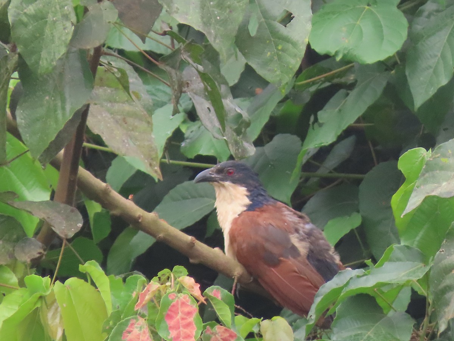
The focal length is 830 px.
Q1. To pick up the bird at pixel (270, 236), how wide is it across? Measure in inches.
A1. About 4.7 inches

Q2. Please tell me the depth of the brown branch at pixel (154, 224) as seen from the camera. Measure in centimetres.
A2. About 95.1 centimetres

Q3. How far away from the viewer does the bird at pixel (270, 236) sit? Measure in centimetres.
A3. About 123.6 centimetres

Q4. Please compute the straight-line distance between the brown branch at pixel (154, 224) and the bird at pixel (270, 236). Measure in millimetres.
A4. About 323 millimetres

